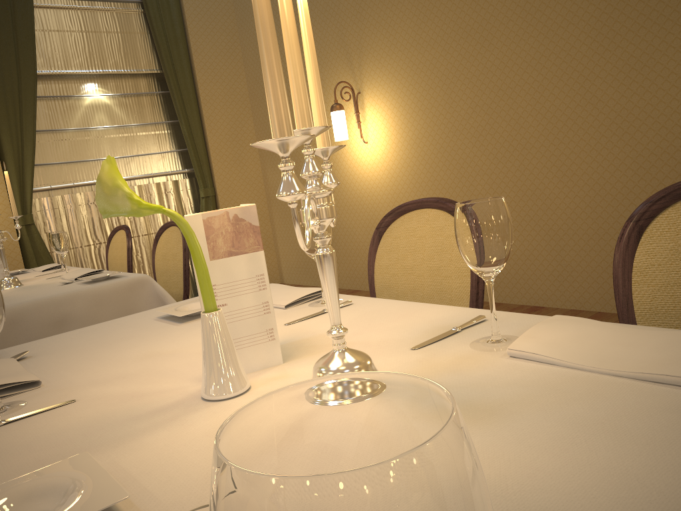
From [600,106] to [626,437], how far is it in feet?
10.4

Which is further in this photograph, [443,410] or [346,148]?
[346,148]

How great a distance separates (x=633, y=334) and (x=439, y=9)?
3707 millimetres

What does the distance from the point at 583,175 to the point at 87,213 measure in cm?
419

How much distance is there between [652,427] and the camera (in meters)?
0.60

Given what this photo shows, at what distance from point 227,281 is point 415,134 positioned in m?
3.71

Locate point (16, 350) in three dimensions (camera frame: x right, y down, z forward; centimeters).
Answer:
(-79, 23, 144)

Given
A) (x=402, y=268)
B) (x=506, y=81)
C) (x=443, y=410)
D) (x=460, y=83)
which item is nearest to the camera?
(x=443, y=410)

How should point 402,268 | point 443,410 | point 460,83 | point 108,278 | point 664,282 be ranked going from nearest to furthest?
point 443,410 < point 664,282 < point 402,268 < point 108,278 < point 460,83

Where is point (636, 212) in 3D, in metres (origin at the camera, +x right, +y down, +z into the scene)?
(0.59, -0.09, 1.17)

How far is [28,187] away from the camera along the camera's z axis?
194 inches

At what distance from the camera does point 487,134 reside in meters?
3.95

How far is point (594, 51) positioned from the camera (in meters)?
3.30

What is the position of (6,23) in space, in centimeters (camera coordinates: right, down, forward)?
(-271, -189, 480)

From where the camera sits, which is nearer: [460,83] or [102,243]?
[460,83]

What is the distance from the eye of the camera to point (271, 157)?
6066mm

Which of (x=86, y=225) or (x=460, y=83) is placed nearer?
(x=460, y=83)

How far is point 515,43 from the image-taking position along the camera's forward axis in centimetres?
366

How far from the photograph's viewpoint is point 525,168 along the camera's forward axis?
12.4 ft

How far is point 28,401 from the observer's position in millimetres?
1010

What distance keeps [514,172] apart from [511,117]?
1.16 ft

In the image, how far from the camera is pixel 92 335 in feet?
4.86

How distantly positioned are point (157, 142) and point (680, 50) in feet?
14.8
